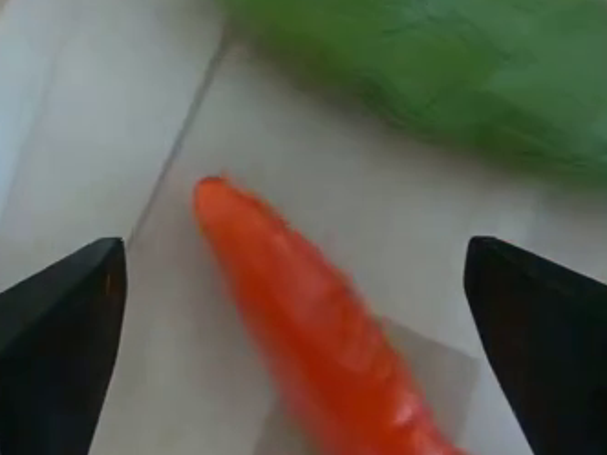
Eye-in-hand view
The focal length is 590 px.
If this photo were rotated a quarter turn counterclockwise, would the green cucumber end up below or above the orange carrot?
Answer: Above.
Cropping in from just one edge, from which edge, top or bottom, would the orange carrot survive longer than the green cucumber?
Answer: Top.
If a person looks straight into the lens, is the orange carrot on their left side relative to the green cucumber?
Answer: No.
